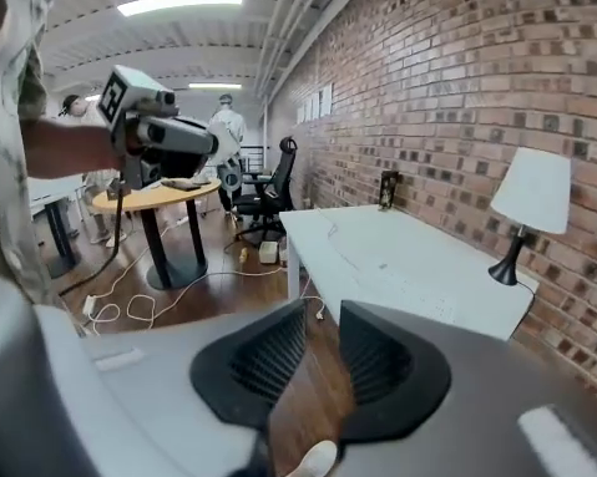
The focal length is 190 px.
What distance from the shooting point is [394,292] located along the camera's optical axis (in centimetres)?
37.9

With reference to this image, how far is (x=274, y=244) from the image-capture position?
180.3 centimetres

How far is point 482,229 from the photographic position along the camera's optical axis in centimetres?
47.0

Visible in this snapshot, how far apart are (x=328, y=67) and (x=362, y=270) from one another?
1851 millimetres

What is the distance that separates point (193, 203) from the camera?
1.429 m

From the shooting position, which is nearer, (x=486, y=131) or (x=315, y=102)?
(x=486, y=131)

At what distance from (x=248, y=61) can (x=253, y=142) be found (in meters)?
1.948

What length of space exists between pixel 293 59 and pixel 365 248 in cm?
337.0

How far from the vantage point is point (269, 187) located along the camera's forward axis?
1936 millimetres

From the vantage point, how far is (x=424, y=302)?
1.127ft

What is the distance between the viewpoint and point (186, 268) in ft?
5.217

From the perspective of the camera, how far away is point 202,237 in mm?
2128

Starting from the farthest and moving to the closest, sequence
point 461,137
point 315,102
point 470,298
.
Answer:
point 315,102, point 461,137, point 470,298

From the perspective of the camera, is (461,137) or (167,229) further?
(167,229)

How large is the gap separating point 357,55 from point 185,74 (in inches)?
175.44

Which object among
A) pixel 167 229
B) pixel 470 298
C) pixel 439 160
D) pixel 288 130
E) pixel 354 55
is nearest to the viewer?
pixel 470 298

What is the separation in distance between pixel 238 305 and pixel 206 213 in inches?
77.18

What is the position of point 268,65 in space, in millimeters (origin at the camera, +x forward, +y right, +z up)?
(2569, -646, 3070)

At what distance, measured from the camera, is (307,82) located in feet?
6.008

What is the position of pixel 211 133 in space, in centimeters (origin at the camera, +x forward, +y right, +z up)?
(19.1, -10.4, 11.7)

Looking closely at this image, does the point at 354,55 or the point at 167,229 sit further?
the point at 167,229

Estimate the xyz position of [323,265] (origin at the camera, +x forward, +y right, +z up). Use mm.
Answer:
(473, 62, -70)

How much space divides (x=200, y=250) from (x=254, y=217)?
660 millimetres
